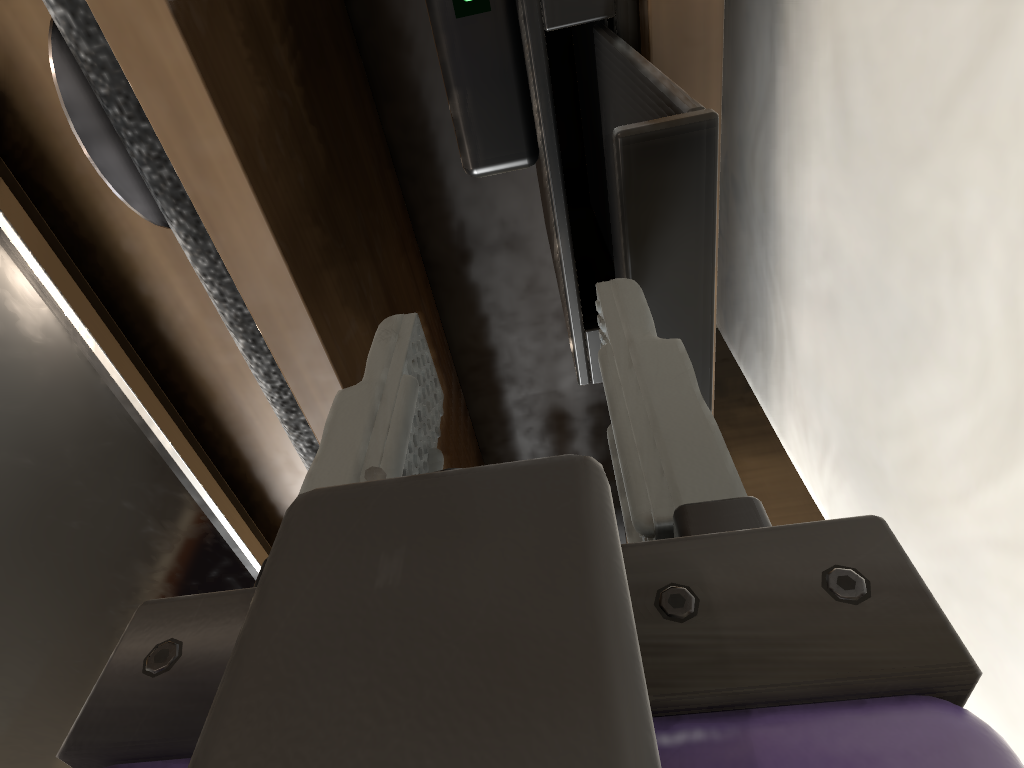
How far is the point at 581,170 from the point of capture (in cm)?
47.1

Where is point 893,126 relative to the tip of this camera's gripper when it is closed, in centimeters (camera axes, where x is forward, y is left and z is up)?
(2.8, -11.7, 6.9)

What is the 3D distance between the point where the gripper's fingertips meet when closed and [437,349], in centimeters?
48.1

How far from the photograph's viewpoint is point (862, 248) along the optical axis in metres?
0.219

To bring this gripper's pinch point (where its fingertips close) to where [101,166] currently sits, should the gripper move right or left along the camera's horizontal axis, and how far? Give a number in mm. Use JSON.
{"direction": "left", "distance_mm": 202}

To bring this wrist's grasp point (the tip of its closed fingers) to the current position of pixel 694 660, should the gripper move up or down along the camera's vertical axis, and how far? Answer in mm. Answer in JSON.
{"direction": "down", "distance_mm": 39}

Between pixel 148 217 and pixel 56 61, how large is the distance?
77 millimetres

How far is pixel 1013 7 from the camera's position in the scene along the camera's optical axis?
137 millimetres

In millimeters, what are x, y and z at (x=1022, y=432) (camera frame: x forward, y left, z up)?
(163, -138, -13)

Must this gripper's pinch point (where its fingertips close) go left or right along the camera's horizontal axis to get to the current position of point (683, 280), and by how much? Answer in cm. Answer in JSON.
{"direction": "right", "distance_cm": 4.5}

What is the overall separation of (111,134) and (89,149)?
0.023 m

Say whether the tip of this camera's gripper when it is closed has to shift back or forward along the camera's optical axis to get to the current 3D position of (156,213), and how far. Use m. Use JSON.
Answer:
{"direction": "forward", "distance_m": 0.174}

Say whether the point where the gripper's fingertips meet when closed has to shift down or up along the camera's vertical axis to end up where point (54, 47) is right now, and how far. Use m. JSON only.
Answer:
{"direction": "up", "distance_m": 0.145}

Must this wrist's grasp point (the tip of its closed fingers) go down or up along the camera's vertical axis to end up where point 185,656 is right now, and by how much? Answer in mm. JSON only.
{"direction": "down", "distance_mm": 43}

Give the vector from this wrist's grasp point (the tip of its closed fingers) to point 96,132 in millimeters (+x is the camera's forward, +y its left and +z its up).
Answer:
(138, 205, 113)

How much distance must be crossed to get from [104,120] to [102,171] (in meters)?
0.030

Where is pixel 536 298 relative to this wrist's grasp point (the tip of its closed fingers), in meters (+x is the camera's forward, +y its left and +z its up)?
(0.506, -0.026, 0.084)

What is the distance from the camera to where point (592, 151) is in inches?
16.34

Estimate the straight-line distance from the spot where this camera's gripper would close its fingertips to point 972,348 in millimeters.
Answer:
133

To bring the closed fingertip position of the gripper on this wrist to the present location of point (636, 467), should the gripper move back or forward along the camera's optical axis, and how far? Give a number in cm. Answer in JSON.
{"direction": "back", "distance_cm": 6.1}
